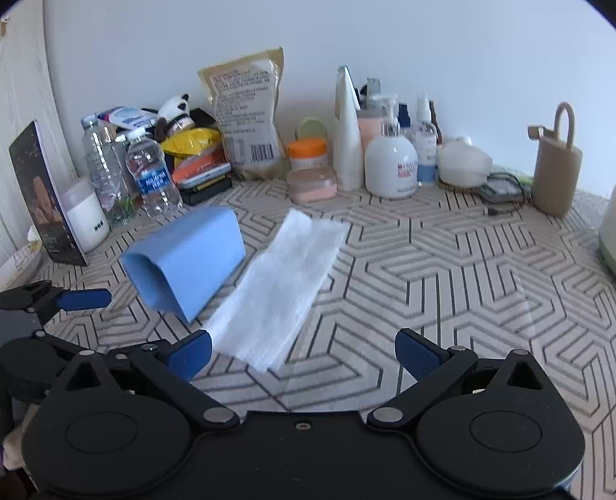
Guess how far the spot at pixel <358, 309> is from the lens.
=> 8.6 in
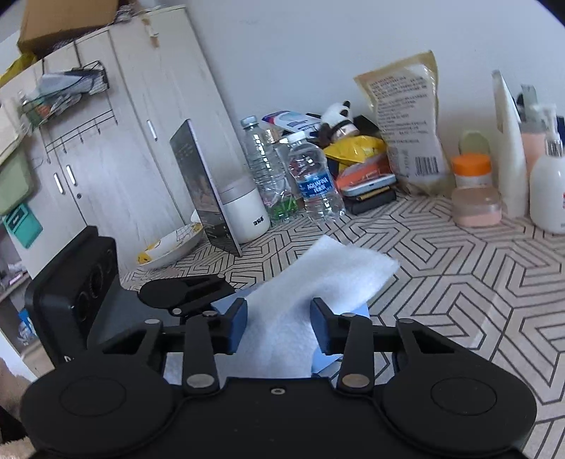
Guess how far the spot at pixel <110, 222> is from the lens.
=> 29.4 in
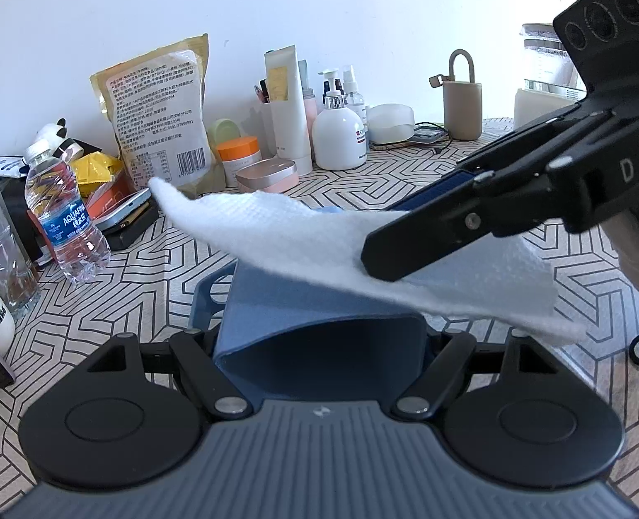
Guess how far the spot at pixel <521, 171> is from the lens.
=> 2.7 in
